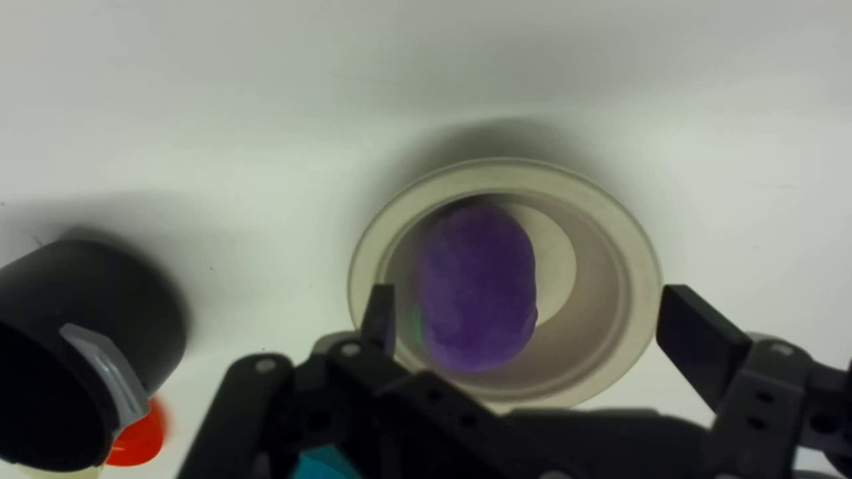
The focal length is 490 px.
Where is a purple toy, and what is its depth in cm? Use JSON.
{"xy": [477, 260], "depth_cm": 21.9}
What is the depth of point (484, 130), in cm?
24.1
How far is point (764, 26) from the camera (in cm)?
20.9
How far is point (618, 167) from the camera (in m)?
0.244
